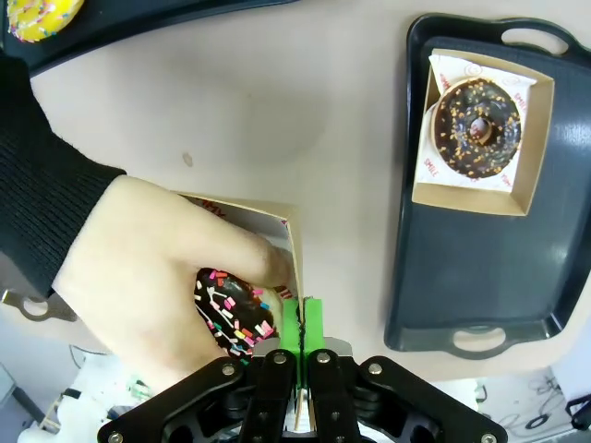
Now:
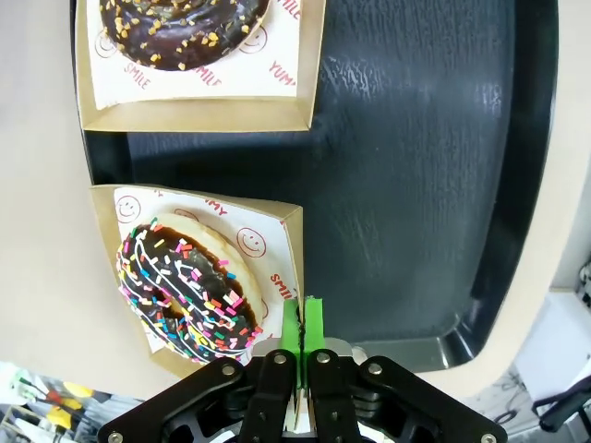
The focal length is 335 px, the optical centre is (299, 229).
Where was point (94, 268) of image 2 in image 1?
[350, 282]
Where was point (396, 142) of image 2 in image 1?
[544, 213]
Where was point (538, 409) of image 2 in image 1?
[571, 408]
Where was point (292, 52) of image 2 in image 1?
[512, 169]
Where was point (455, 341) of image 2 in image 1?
[551, 321]
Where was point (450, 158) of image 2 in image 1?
[564, 220]
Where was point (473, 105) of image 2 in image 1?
[577, 194]
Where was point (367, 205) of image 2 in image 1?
[526, 244]
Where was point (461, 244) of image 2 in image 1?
[561, 264]
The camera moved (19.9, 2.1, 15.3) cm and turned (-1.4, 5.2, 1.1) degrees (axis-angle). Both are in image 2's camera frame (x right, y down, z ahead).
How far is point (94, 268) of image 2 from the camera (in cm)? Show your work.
In image 1: (350, 282)
Lens distortion: too large to triangulate
Depth by eye ~ 24.4 cm
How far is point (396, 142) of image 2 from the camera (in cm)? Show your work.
In image 1: (544, 213)
Lens distortion: too large to triangulate
Depth by eye ~ 19.2 cm
